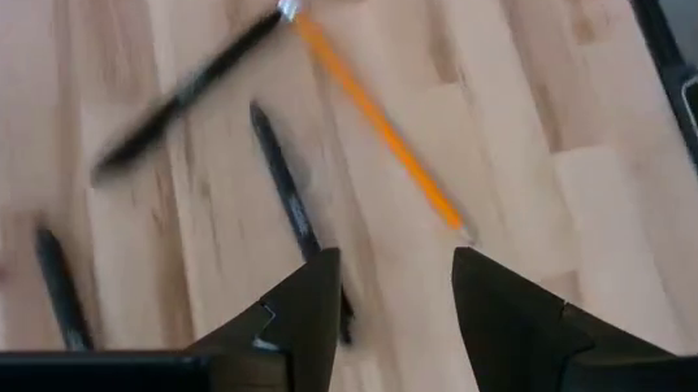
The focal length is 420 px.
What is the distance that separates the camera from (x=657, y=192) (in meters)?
0.250

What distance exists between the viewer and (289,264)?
0.226 m

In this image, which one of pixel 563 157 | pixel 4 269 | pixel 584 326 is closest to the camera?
pixel 584 326

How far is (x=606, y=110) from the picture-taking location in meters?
0.259

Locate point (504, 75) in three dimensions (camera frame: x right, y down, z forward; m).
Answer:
(0.098, -0.075, 0.259)

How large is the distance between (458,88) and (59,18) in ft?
0.772

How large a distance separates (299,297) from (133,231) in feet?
0.596

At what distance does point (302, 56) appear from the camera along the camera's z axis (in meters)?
0.252

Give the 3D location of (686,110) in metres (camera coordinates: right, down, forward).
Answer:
(0.221, -0.056, 0.263)

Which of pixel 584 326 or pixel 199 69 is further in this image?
pixel 199 69

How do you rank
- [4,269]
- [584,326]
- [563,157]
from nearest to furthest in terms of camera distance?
[584,326] → [4,269] → [563,157]

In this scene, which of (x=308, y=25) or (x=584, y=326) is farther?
(x=308, y=25)

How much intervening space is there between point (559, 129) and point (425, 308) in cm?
13.8

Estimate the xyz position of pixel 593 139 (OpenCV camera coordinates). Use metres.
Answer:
(0.152, -0.035, 0.255)

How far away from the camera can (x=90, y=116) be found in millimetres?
235

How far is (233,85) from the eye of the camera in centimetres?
24.5

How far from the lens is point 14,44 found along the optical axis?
241 mm

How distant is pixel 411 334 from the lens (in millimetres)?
223

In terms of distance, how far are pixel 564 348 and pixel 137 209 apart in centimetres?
22.1

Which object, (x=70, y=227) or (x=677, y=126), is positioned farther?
(x=677, y=126)

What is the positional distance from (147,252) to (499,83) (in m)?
0.225

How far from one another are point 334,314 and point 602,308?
0.209 m

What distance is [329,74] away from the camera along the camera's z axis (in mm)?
251
